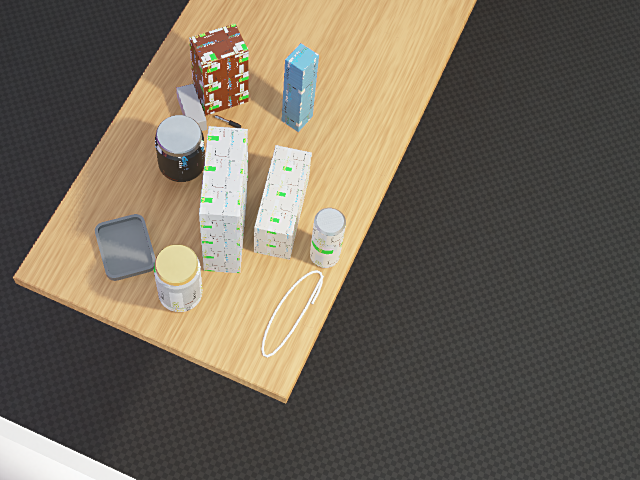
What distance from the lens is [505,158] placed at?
105.66 inches

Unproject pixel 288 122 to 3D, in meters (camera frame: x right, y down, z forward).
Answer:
(-0.059, -0.219, 1.954)

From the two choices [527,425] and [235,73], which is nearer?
[235,73]

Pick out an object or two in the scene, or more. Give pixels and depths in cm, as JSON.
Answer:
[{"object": "box", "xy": [224, 199], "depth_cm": 164.3}]

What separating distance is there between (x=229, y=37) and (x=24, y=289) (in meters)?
0.93

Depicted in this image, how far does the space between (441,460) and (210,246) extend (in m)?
0.88

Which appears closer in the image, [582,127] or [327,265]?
[327,265]

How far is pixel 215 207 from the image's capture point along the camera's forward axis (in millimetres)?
1636

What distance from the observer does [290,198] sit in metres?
1.79

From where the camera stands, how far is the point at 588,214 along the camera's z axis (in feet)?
8.62

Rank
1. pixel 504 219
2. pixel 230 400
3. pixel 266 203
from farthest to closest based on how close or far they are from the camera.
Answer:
pixel 504 219 → pixel 230 400 → pixel 266 203

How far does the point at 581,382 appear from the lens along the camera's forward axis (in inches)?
95.56

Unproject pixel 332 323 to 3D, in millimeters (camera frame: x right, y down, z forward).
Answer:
(29, 195, 2453)

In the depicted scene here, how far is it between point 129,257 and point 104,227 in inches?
2.93

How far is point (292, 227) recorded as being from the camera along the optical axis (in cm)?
176.2

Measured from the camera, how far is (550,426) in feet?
7.79

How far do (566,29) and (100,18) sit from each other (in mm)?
1265

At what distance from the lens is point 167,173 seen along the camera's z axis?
187.5 centimetres
